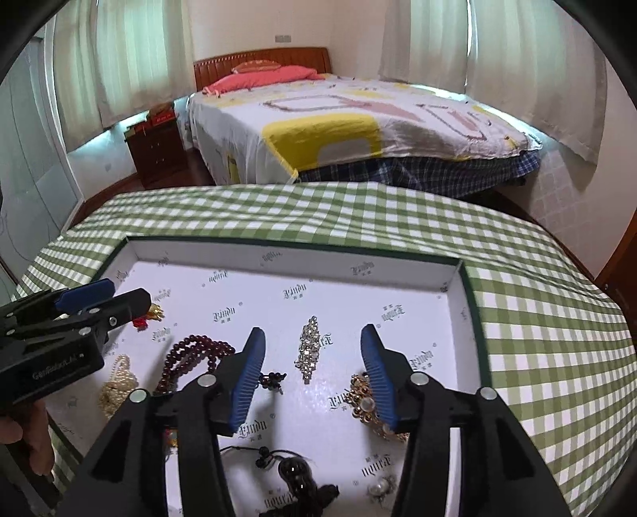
Tell me how far into the scene the surface at (318, 110) sits, measured from the camera. [inches] Leave out the unit.

15.9

For this image, determine the depth of the surface at (254, 129). [inches] Leave out the unit.

13.2

Of the surface at (256, 210) and the surface at (273, 267), which has the smaller depth?

surface at (273, 267)

